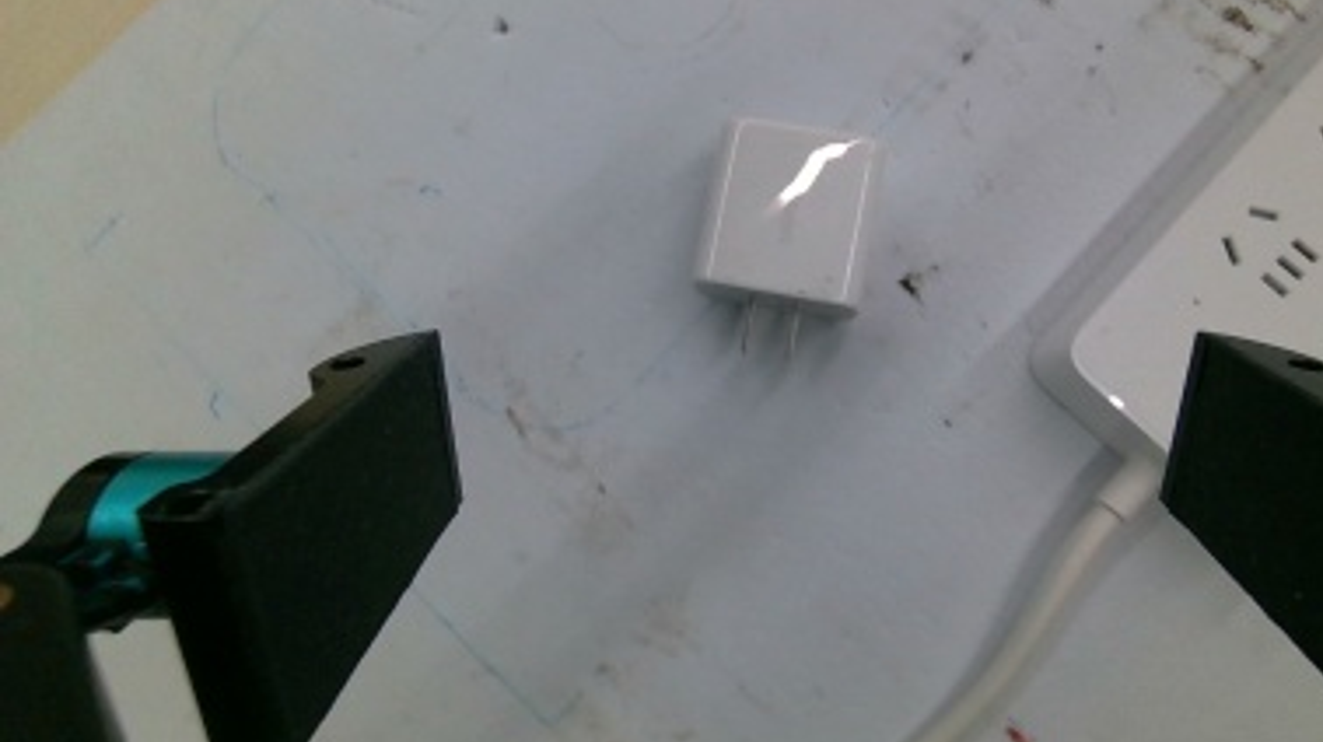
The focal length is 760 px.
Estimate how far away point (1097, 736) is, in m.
0.21
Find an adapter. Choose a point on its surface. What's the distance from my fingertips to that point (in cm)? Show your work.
Where the fingertips would meet: at (811, 393), depth ≈ 11.2 cm
Adapter: at (789, 215), depth ≈ 20.6 cm
Forward = object depth − fingertip depth = 20.6 − 11.2 = 9.4 cm
Right of the fingertips ≈ 0.3 cm
Down from the fingertips ≈ -4.3 cm
Straight-line distance = √(forward² + right² + down²) = √(9.4² + 0.3² + (-4.3)²) = 10.3 cm
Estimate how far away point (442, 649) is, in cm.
21.9
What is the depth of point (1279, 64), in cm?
23.3
